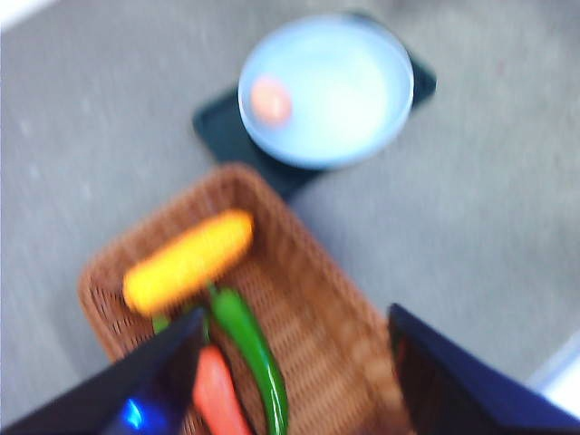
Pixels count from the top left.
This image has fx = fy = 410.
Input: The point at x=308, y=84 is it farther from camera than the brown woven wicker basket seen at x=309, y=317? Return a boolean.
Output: True
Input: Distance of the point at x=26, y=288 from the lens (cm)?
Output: 45.2 cm.
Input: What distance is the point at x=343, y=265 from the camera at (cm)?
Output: 42.6 cm.
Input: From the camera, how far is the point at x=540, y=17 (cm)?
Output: 54.0 cm.
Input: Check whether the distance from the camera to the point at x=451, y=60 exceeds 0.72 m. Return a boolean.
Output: False
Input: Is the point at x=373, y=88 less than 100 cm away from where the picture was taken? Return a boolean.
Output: True
